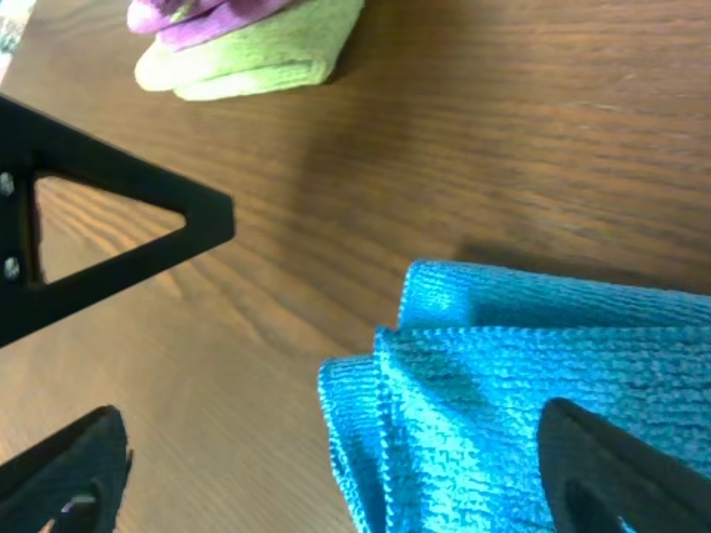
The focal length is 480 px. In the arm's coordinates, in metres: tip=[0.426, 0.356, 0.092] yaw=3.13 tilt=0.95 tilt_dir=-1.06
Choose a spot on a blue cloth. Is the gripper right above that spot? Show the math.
Blue cloth: pixel (676, 361)
Spot straight below the gripper: (420, 441)
Error right in the picture ≈ 0.062 m
Error up in the picture ≈ 0.018 m
Picture right, in the arm's axes = (cos(yaw), sin(yaw)) = (cos(3.13), sin(3.13)) = (-1.000, 0.012)
Picture up, in the arm's axes = (-sin(yaw), cos(yaw)) = (-0.012, -1.000)
Move = error right × picture right + error up × picture up = 0.062 × (-1.000, 0.012) + 0.018 × (-0.012, -1.000) = (-0.062, -0.017) m
Goal = tip + move = (0.426, 0.356) + (-0.062, -0.017) = (0.364, 0.339) m
Length of the move = √((-0.062)² + (-0.017)²) = 0.064 m
Lined up (within 0.02 m)? 0.064 ≥ 0.02, so no
